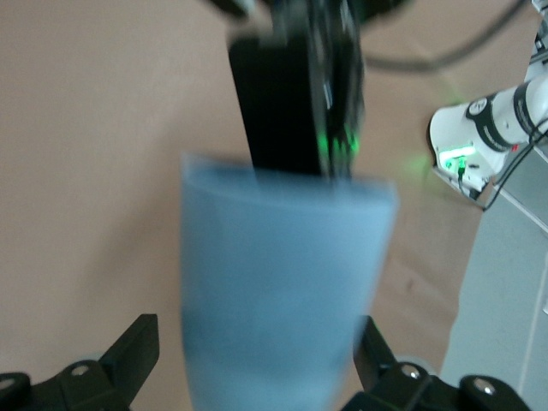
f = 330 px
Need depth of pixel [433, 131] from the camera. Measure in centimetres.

Estimated at 73.2 cm.

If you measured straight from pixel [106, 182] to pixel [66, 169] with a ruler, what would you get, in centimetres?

My estimate is 5.5 cm.

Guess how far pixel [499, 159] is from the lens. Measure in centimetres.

It's 66.2 cm away.

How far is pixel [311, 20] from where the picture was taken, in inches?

Estimated at 5.3 in.

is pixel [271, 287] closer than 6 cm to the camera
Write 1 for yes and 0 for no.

0

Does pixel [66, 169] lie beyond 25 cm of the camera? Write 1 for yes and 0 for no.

1

